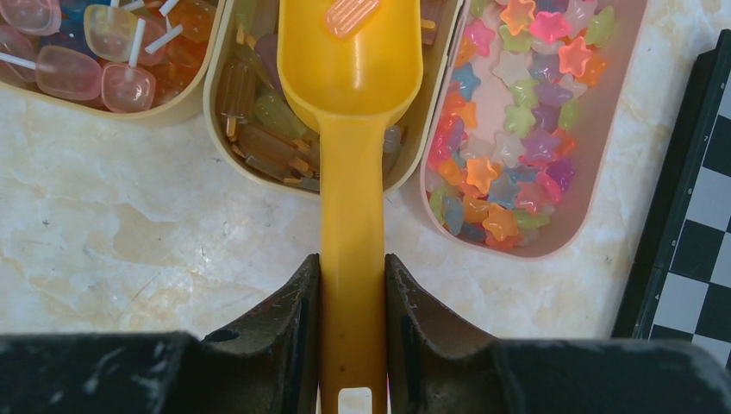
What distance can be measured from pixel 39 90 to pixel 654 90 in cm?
35.3

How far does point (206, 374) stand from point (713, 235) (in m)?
0.33

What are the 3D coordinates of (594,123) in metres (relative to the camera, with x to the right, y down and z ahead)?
(0.130, -0.049, 0.210)

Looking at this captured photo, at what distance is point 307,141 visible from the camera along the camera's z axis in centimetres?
18.4

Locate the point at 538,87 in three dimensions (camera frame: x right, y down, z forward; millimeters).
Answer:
(103, -73, 222)

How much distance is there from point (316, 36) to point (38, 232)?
172mm

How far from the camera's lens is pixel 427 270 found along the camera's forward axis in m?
0.23

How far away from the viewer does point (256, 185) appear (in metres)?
0.21

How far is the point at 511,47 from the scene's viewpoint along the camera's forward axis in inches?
8.56

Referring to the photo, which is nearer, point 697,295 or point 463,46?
point 463,46

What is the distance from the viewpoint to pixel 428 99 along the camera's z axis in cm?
18.0

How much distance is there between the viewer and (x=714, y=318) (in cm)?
25.4

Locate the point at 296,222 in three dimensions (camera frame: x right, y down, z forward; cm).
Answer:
(-4.0, 0.7, 21.3)

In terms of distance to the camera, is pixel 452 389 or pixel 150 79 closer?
pixel 452 389

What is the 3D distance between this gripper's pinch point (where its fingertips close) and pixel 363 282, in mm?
28

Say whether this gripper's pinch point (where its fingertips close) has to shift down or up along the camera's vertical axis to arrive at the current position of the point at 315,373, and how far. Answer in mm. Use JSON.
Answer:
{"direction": "down", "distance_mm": 27}

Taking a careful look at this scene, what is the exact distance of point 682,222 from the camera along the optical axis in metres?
0.24

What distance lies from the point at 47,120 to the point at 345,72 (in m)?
0.15

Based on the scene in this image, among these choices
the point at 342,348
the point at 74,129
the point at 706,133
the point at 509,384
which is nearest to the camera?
the point at 509,384

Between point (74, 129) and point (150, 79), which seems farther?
point (74, 129)

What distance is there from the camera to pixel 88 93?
0.523 ft

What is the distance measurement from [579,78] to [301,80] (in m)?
0.17

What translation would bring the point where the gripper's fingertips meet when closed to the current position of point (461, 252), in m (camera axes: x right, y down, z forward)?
(0.064, 0.006, 0.087)

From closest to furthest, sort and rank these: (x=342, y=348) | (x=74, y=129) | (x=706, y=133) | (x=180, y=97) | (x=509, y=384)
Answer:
(x=509, y=384)
(x=342, y=348)
(x=180, y=97)
(x=74, y=129)
(x=706, y=133)

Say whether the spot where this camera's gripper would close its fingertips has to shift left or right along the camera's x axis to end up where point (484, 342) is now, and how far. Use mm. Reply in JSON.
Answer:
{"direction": "right", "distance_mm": 26}

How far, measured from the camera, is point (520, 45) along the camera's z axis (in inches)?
8.53

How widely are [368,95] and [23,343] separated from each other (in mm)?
134
